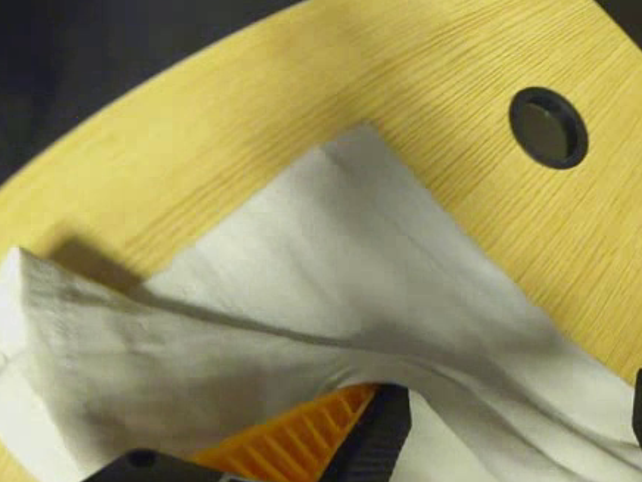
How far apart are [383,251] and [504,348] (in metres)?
0.08

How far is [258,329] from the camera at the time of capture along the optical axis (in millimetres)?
219

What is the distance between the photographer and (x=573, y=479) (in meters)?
0.20

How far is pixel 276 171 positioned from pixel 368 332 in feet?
0.33

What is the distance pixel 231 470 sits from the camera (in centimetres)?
10.0

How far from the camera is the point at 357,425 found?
0.397 ft

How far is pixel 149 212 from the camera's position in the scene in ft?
0.76

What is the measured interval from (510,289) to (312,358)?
0.11 m

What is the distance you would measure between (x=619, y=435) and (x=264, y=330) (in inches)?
7.72

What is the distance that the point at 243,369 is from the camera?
0.21 meters

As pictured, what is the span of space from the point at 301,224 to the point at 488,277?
0.10 meters

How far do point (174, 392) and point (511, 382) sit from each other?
0.538ft

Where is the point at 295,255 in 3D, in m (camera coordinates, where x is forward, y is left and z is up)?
(0.228, 0.013, -0.008)

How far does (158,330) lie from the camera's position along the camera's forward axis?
211 mm

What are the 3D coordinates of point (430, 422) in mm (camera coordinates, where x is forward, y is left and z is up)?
(208, -44, -99)

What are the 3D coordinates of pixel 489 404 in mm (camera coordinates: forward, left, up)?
(211, -75, -94)

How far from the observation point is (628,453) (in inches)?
7.81

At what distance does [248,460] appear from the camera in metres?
0.10
